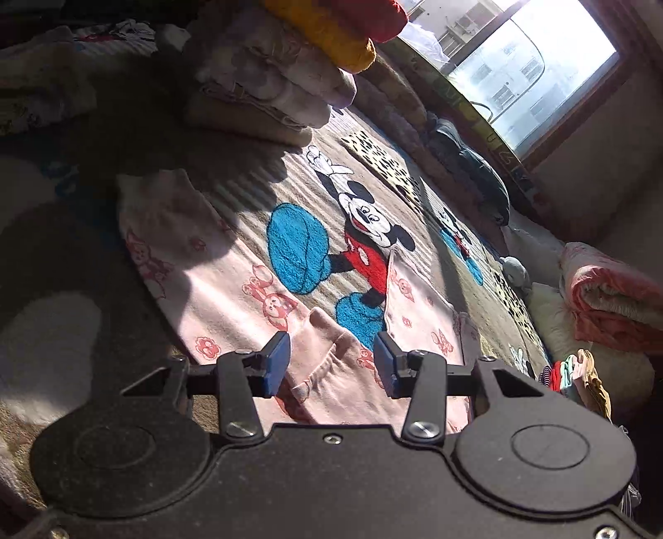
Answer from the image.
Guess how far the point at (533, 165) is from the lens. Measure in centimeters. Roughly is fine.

Somewhere near 152 centimeters.

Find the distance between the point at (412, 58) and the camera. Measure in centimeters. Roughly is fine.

It's about 136 centimeters away.

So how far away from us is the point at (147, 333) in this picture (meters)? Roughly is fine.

Roughly 0.16 meters.

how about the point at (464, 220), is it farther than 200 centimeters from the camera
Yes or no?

No.

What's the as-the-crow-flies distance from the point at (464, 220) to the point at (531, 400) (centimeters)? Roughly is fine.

They're about 123 centimeters apart.

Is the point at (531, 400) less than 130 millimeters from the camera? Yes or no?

Yes.

